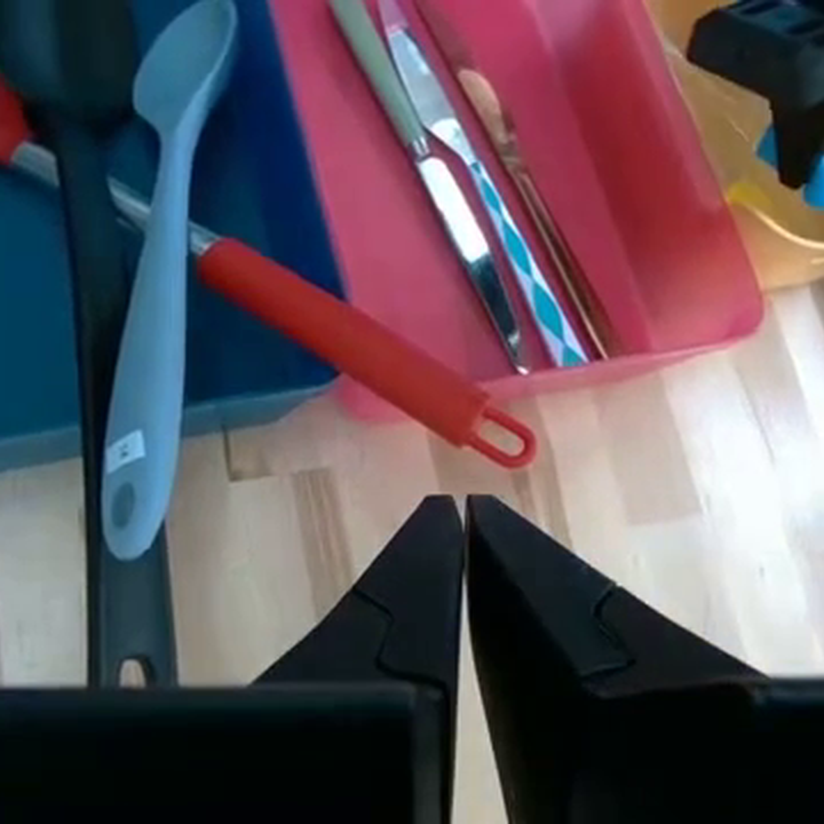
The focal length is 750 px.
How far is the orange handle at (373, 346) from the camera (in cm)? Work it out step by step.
Actual size ~ 2.0 cm
Edges: (354, 377), (386, 327)
Apparent size = sqrt((386 - 354)**2 + (377 - 327)**2) = 59 px
Depth = focal length * actual size / apparent size = 750 * 2.0 / 59 = 25.4 cm
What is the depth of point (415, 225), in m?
0.359
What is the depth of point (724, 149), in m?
0.430
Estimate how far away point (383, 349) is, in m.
0.242
